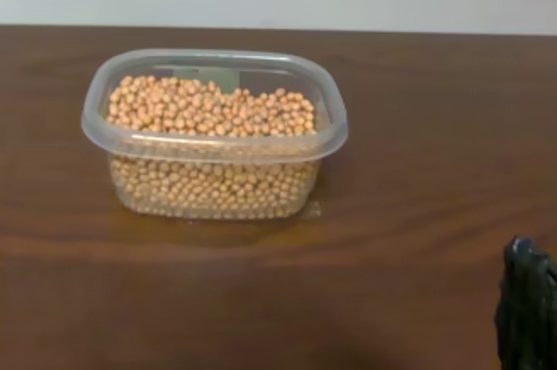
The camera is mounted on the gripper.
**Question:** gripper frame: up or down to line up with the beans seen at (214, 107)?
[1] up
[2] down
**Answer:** [2]

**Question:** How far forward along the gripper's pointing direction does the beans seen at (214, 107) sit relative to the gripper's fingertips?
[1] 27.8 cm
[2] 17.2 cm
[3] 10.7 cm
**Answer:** [1]

